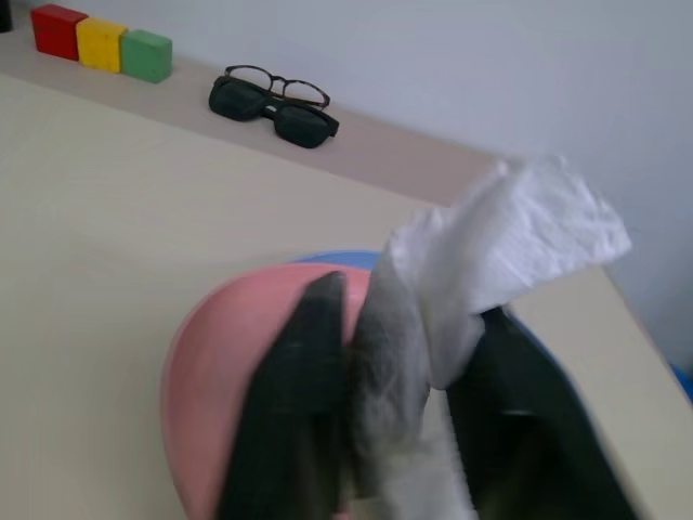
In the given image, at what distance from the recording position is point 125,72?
0.48 metres

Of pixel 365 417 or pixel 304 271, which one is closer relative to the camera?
pixel 365 417

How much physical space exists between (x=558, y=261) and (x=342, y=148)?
0.46m

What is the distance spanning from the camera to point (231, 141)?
44.6 cm

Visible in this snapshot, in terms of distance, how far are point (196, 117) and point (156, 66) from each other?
7.9 cm

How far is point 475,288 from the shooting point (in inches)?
2.58

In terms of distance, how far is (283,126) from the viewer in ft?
1.54

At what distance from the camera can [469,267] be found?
68 millimetres

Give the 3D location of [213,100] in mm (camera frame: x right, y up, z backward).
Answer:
(-145, 177, -476)

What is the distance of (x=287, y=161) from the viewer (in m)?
0.44

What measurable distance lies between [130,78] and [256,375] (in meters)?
0.53

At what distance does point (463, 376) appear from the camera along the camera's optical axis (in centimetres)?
6.4

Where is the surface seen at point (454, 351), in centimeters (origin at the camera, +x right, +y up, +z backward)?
(1.7, -1.4, -6.5)

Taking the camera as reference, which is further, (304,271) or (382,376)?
(304,271)

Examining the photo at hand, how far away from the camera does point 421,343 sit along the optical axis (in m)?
0.07

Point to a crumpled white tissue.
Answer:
(510, 233)

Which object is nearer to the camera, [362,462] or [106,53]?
[362,462]

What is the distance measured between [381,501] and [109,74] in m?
0.55
